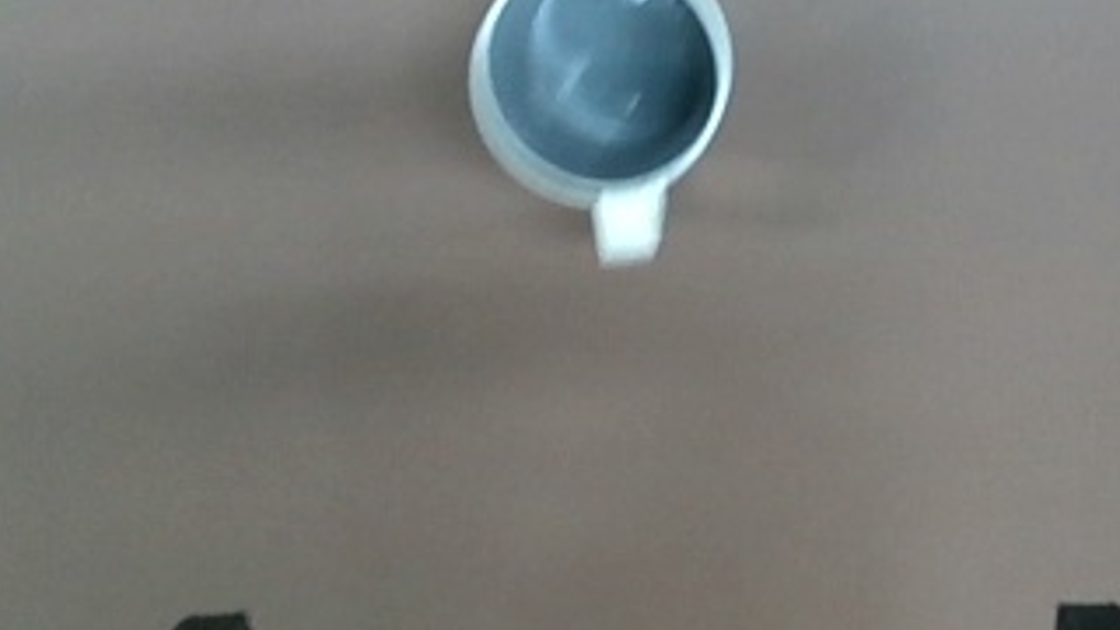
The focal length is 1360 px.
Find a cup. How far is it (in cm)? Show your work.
Location: (603, 47)
Opposite edges: (479, 29), (708, 144)
Span in the image = sqrt((708 - 479)**2 + (144 - 29)**2) = 256 px
Real span ~ 8.9 cm
Depth = focal length * real span / span in the image = 1360 * 8.9 / 256 = 47.3 cm
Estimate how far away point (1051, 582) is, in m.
0.56
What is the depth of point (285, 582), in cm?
55.9
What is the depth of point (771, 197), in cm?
54.4
